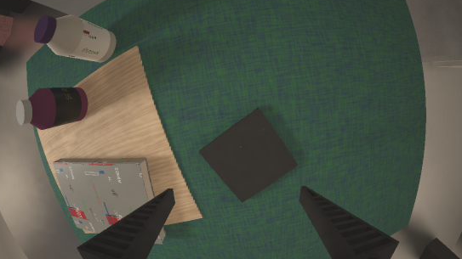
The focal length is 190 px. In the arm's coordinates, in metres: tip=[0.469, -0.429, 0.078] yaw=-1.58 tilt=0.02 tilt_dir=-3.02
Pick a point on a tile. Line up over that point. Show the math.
Tile: pixel (248, 155)
Where the gripper would land: (236, 161)
Gap right in the image ≈ 0.016 m
Gap up in the image ≈ 0.008 m
Image right, in the arm's axes = (cos(yaw), sin(yaw)) = (cos(-1.58), sin(-1.58)) = (-0.009, -1.000)
Image up, in the arm's axes = (-sin(yaw), cos(yaw)) = (1.000, -0.009)
Move = gap right × image right + gap up × image up = 0.016 × (-0.009, -1.000) + 0.008 × (1.000, -0.009) = (0.008, -0.016) m
New position = tip + move = (0.469, -0.429) + (0.008, -0.016) = (0.477, -0.445) m
Distance to move = √(0.008² + (-0.016)²) = 0.018 m
Lined up already (within 0.02 m)? 0.018 < 0.02, so yes
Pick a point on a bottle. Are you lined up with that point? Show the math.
Bottle: pixel (75, 37)
Where the gripper would land: (236, 161)
Gap right in the image ≈ -0.174 m
Gap up in the image ≈ 0.163 m
Image right, in the arm's axes = (cos(yaw), sin(yaw)) = (cos(-1.58), sin(-1.58)) = (-0.009, -1.000)
Image up, in the arm's axes = (-sin(yaw), cos(yaw)) = (1.000, -0.009)
Move = gap right × image right + gap up × image up = -0.174 × (-0.009, -1.000) + 0.163 × (1.000, -0.009) = (0.165, 0.173) m
New position = tip + move = (0.469, -0.429) + (0.165, 0.173) = (0.634, -0.256) m
Distance to move = √(0.165² + 0.173²) = 0.239 m
Lined up (within 0.02 m)? 0.239 ≥ 0.02, so no
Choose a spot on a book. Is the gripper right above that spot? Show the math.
Book: pixel (104, 190)
Where the gripper would land: (236, 161)
Gap right in the image ≈ -0.205 m
Gap up in the image ≈ -0.045 m
Image right, in the arm's axes = (cos(yaw), sin(yaw)) = (cos(-1.58), sin(-1.58)) = (-0.009, -1.000)
Image up, in the arm's axes = (-sin(yaw), cos(yaw)) = (1.000, -0.009)
Move = gap right × image right + gap up × image up = -0.205 × (-0.009, -1.000) + (-0.045) × (1.000, -0.009) = (-0.043, 0.205) m
New position = tip + move = (0.469, -0.429) + (-0.043, 0.205) = (0.426, -0.224) m
Distance to move = √((-0.043)² + 0.205²) = 0.209 m
Lined up (within 0.02 m)? 0.209 ≥ 0.02, so no
